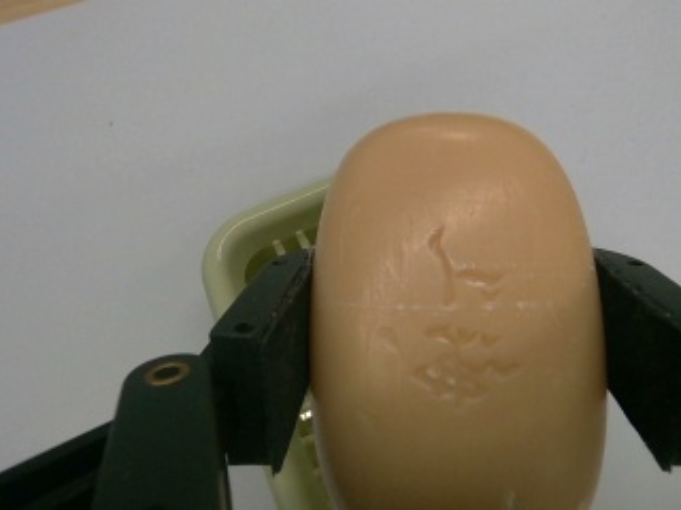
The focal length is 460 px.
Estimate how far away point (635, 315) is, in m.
0.078
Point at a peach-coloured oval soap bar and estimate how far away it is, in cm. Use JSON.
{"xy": [460, 370], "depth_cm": 7.2}
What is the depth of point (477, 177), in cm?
8.3
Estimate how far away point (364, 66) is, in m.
0.221
